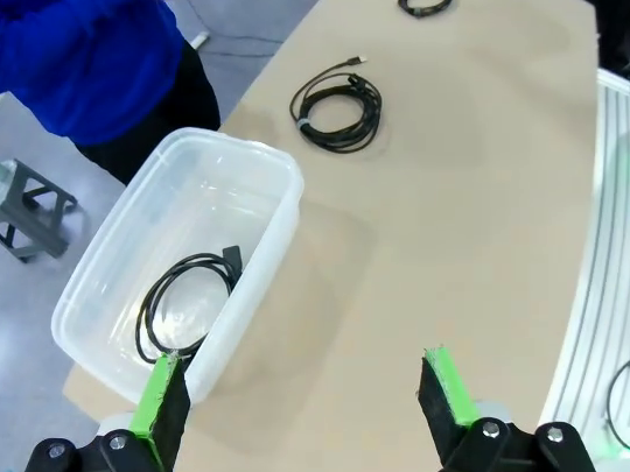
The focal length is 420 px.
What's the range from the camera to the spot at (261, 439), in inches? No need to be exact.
18in from the camera.

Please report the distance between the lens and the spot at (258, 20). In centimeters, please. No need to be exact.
Roughly 227cm.

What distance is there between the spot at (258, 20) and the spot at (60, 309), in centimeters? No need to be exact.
My estimate is 228cm.

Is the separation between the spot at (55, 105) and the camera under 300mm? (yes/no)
No

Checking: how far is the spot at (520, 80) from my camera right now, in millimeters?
Looks like 659mm.

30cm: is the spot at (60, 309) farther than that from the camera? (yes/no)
Yes

